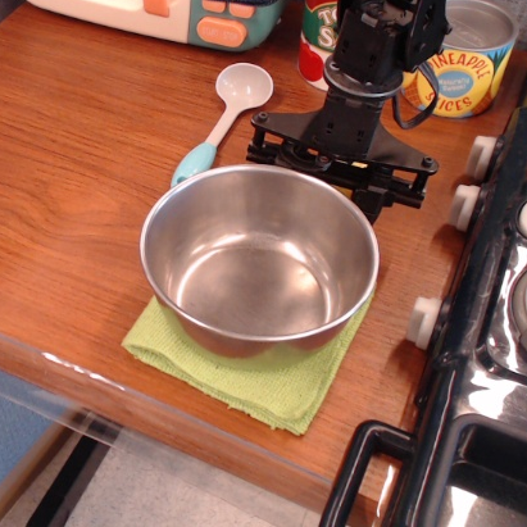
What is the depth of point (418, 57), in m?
0.377
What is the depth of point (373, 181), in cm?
43.4
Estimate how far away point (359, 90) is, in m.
0.384
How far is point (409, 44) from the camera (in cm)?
36.3
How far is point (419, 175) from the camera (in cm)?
41.7
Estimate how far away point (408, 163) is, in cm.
41.9
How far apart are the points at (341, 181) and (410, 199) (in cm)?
3.9
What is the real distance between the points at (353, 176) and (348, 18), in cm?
9.6
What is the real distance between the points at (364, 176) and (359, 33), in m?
0.091
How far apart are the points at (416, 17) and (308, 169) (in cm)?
11.6
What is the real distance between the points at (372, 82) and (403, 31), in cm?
2.9
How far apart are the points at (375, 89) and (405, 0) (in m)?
0.053
